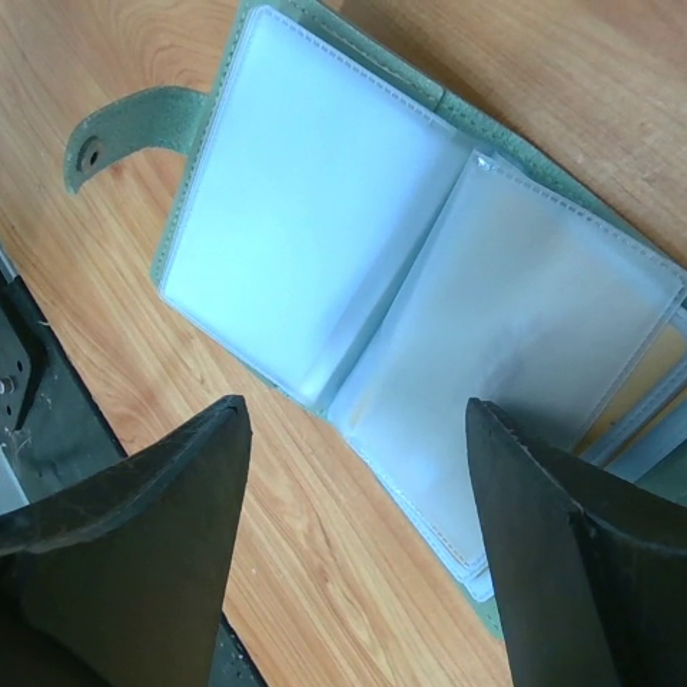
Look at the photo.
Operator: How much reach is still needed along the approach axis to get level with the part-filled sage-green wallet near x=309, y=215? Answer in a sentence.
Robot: The part-filled sage-green wallet near x=309, y=215 lies ahead of the gripper tips, along the gripper axis, by 4.2 centimetres.
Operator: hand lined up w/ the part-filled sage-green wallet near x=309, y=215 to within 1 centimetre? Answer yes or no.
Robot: no
